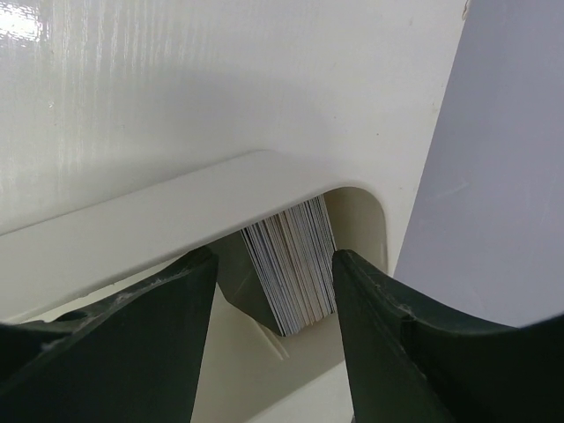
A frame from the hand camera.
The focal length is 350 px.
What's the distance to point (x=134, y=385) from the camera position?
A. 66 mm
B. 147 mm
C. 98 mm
A.

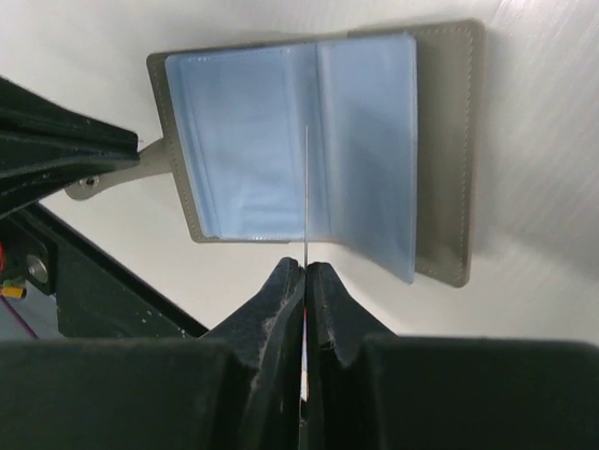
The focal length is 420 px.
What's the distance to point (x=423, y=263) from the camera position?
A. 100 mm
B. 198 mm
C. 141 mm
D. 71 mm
B.

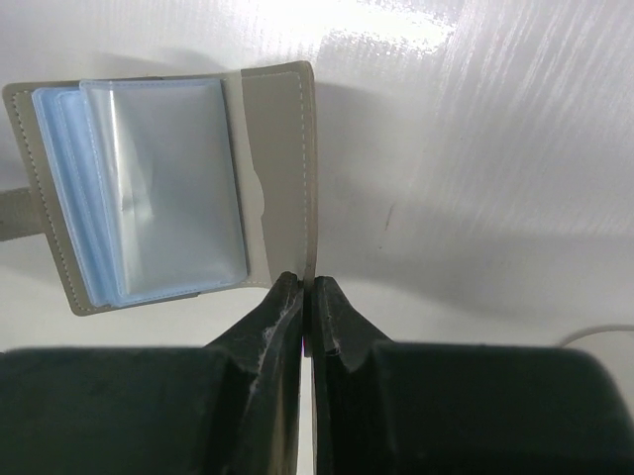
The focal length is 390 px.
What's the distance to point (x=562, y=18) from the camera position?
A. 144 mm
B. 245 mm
A.

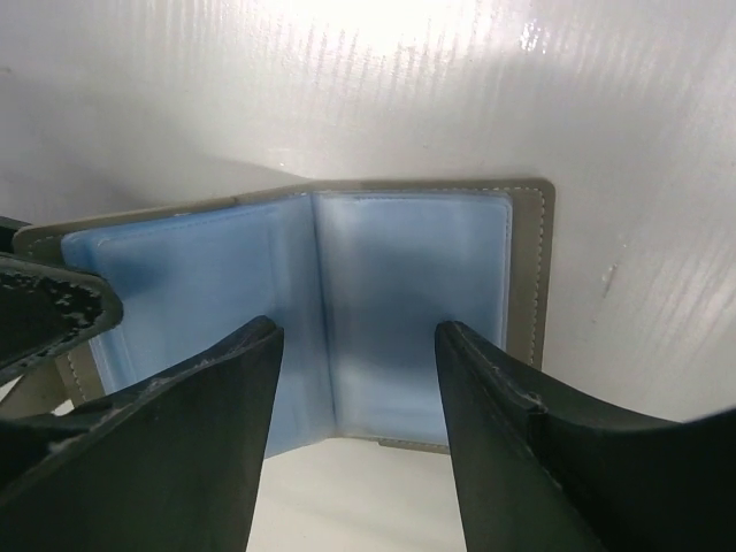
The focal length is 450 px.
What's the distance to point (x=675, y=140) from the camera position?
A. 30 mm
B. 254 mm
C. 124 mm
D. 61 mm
C.

